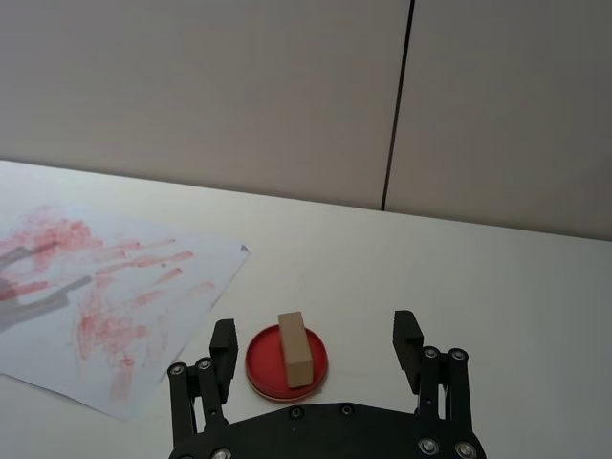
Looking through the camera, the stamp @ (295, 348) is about 0.26 m away.
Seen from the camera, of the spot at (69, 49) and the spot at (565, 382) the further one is the spot at (69, 49).
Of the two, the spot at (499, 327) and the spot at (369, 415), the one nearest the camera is the spot at (369, 415).
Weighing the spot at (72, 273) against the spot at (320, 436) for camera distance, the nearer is the spot at (320, 436).
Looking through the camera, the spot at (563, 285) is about 0.38 m away.
